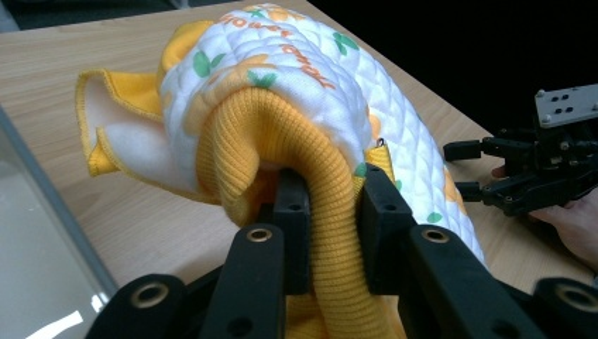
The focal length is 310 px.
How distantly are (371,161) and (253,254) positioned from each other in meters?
0.061

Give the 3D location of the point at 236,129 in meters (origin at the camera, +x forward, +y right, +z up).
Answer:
(0.080, -0.017, 0.011)

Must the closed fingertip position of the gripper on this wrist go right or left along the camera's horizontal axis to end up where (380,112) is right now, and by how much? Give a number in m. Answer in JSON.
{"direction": "right", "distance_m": 0.026}

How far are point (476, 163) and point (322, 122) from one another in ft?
1.271

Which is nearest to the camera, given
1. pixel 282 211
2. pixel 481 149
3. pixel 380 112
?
pixel 282 211

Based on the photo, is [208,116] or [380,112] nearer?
[208,116]

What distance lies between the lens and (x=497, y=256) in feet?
1.022

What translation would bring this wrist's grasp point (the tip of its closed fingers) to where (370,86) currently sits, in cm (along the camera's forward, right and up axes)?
(2.3, 2.2, 4.4)

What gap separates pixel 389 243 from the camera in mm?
75

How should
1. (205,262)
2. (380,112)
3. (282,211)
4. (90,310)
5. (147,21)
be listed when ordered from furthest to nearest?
(147,21) → (205,262) → (90,310) → (380,112) → (282,211)

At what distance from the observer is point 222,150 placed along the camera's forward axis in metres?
0.081

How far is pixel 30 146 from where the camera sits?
25.0 centimetres

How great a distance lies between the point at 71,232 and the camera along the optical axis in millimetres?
218

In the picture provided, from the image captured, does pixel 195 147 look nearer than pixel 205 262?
Yes

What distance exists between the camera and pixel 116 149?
4.31 inches

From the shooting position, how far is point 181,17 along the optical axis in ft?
1.394

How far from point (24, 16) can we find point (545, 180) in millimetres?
1827

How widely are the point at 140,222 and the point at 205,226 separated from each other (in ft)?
0.160

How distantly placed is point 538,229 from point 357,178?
37.9cm

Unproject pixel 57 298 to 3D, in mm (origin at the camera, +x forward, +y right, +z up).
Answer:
(192, -153, -81)

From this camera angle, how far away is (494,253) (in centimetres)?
31.3

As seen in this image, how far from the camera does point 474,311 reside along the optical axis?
0.049 metres

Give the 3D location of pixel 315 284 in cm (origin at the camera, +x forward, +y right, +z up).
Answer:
(8.3, 0.4, -3.1)

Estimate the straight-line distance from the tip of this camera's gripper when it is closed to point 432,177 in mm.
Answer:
49

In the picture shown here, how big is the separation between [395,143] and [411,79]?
406 mm

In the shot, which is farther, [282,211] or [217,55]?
[217,55]

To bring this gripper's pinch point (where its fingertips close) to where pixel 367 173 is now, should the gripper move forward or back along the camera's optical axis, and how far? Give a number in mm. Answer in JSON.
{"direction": "back", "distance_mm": 20}
